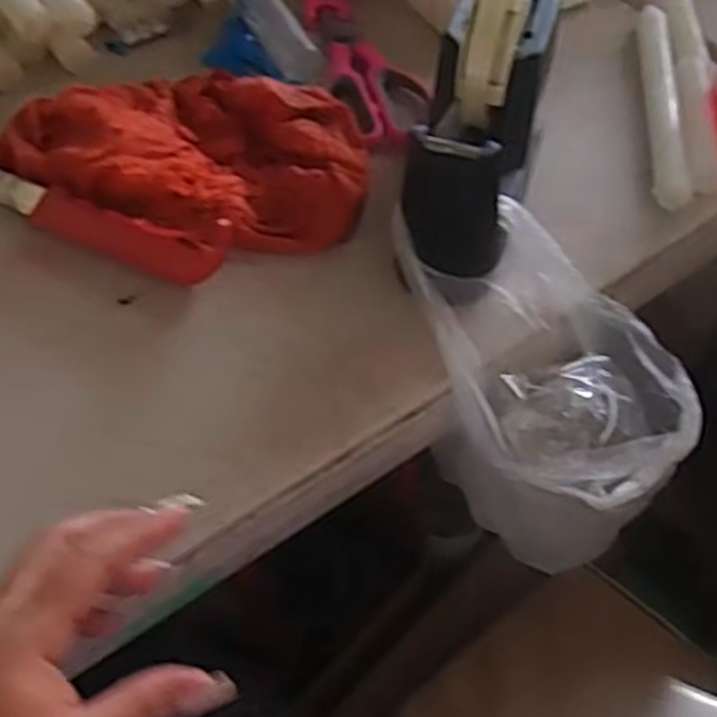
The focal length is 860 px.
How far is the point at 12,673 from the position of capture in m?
0.305

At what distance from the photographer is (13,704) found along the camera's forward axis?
0.986 ft

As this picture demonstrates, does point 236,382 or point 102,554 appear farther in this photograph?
point 236,382

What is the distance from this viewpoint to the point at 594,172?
557mm

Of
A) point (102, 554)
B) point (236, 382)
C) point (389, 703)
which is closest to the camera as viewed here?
point (102, 554)

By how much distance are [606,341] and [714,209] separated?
0.386ft

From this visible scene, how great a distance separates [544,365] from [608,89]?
0.237 m

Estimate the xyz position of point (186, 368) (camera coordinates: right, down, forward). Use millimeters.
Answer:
(-90, 6, 476)

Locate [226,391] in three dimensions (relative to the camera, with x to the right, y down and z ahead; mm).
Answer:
(-68, 18, 467)

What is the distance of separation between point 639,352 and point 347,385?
175 mm

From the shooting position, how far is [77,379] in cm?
47.2

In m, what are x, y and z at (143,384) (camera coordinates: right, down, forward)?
(-0.111, 0.015, 0.471)

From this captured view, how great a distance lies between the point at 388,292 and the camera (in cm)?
50.0

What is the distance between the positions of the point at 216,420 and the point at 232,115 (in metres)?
0.208

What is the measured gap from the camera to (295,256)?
0.514 m

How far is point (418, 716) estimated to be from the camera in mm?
806

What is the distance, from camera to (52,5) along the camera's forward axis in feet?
1.890

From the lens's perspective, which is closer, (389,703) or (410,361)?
(410,361)

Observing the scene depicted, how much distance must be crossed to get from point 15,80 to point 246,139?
18.2cm

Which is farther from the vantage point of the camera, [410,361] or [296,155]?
[296,155]

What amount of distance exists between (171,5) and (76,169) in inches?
7.81

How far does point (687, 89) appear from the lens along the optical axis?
582mm

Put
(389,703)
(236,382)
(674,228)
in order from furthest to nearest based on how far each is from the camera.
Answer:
(389,703), (674,228), (236,382)
